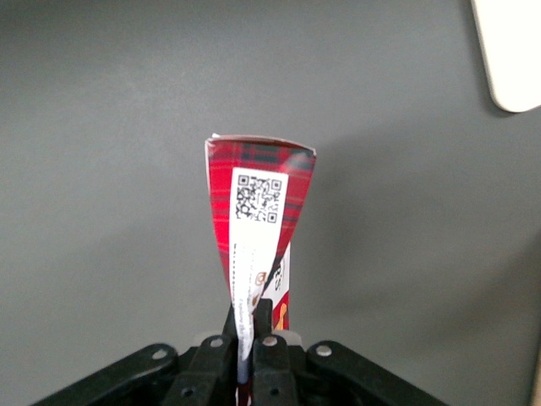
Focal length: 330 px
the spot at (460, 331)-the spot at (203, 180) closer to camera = spot at (203, 180)
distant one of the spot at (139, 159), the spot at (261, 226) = spot at (139, 159)
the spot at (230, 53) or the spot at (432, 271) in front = spot at (230, 53)
